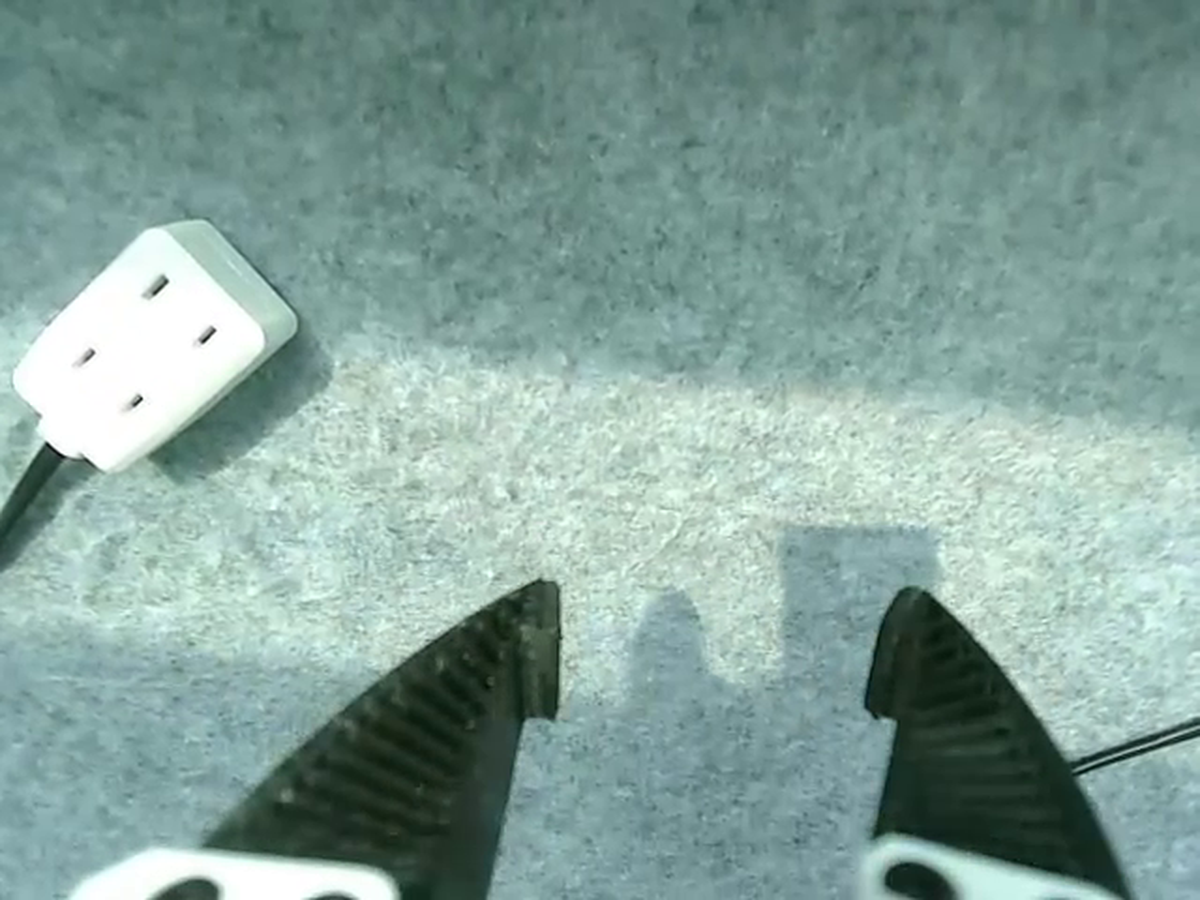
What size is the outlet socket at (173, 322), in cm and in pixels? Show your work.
Physical span ≈ 5.7 cm
Opposite edges: (45, 439), (244, 259)
Span in the image = √((244 − 45)² + (439 − 259)²) = 268 px
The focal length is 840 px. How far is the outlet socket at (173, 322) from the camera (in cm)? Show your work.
Depth = focal length × physical span / span in the image = 840 × 5.7 / 268 = 17.9 cm
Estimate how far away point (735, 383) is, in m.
0.190
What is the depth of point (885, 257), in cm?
18.1
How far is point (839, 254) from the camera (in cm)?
18.1
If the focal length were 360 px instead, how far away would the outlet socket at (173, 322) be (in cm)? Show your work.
Depth = focal length × physical span / span in the image = 360 × 5.7 / 268 = 7.7 cm
